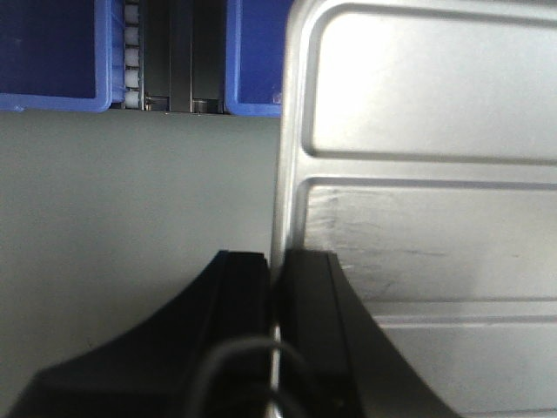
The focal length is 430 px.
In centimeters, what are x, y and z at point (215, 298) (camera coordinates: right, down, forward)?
(-1.1, 2.2, 8.9)

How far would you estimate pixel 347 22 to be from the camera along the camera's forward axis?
0.369ft

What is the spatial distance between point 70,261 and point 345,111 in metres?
0.927

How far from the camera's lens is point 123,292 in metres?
0.922

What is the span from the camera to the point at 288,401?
0.245ft

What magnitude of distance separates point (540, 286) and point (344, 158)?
0.080 metres

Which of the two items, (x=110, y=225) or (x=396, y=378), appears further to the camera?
(x=110, y=225)

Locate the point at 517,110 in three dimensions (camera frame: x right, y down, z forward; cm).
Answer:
(6.9, -2.2, 12.1)

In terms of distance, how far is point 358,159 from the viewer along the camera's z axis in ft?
0.387

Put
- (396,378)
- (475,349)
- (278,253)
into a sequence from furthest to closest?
1. (475,349)
2. (278,253)
3. (396,378)

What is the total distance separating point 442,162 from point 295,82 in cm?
4.7

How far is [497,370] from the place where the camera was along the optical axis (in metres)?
0.146

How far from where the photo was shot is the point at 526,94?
0.396ft

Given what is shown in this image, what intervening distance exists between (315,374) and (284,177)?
56 millimetres

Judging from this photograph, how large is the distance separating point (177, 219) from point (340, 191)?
834mm

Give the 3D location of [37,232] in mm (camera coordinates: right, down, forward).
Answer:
(-484, 88, 910)

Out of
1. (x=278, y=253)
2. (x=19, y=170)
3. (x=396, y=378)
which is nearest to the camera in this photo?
(x=396, y=378)

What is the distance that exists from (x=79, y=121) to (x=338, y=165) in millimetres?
886

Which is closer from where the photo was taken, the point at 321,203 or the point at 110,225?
the point at 321,203

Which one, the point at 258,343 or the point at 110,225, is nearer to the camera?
the point at 258,343

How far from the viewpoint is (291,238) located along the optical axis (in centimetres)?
11.7

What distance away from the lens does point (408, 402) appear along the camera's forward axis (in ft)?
0.201

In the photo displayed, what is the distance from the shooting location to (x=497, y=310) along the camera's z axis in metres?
0.139
